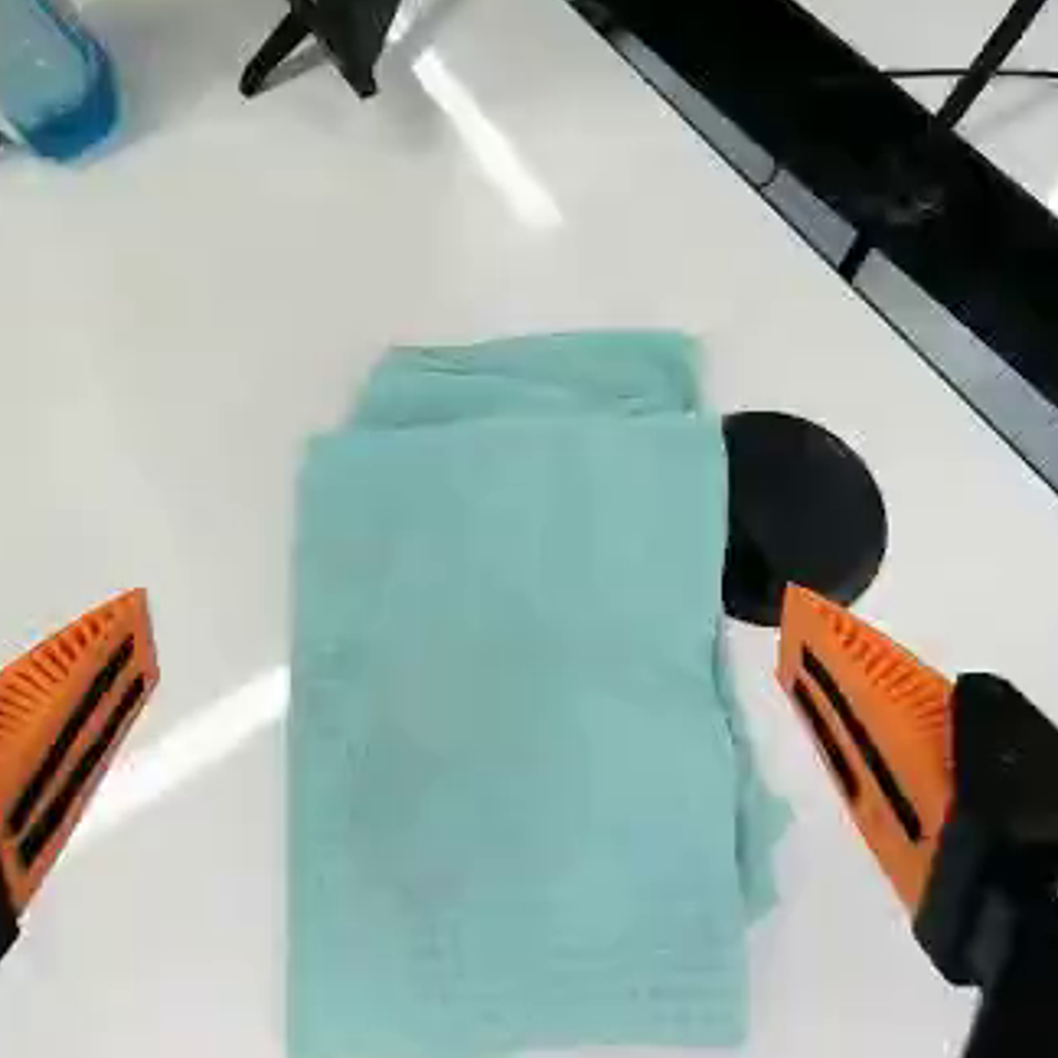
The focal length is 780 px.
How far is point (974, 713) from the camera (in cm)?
11.7
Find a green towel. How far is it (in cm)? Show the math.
Pixel: (533, 814)
Edges: (535, 337), (535, 1046)
Size in the image = 1046 - 337 = 709 px
Real size ≈ 26.3 cm
Distance = focal length * real size / size in the image = 780 * 26.3 / 709 = 28.9 cm
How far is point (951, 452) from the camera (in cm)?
31.7
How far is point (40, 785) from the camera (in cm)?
13.0
